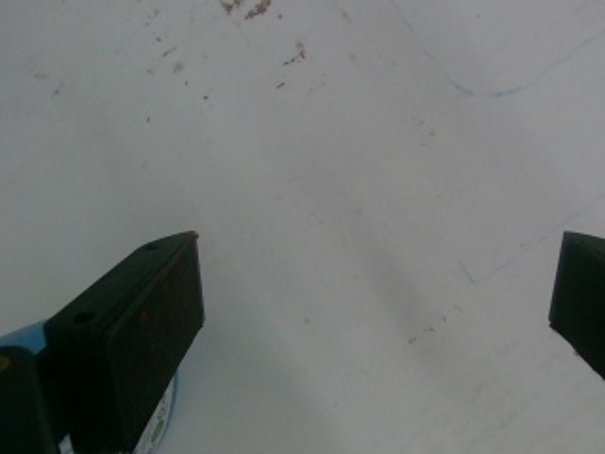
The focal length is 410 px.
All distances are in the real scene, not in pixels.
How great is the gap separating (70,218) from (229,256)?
3.85 inches

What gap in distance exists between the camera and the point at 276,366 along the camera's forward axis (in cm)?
23.2

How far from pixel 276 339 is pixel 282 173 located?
0.092 m

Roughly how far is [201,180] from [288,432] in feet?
0.489

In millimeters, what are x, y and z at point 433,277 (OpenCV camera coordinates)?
(70, 27, 213)

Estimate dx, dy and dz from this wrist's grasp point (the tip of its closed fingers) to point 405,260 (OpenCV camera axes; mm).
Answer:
(36, 11, 104)

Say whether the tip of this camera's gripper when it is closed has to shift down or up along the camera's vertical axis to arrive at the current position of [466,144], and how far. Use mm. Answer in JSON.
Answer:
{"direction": "up", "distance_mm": 49}

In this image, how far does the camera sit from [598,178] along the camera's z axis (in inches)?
7.66

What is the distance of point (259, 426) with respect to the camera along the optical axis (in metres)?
0.235

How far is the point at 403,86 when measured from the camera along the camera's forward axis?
211 mm

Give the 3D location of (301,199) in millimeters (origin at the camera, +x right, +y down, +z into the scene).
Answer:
(0, -15, 224)

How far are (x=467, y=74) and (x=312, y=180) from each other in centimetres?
9.7

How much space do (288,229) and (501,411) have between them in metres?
0.150

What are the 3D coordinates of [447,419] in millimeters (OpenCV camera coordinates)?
(78, 104, 215)

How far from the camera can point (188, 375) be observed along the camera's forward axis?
0.789ft

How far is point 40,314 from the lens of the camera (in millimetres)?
257

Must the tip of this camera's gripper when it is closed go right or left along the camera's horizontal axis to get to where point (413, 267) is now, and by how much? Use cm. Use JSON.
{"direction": "right", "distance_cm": 4.0}

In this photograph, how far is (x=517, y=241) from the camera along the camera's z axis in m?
0.204

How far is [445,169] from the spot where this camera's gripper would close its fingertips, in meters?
0.118

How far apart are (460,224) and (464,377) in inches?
3.23

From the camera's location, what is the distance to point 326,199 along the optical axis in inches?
8.71

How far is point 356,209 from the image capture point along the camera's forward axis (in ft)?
0.717
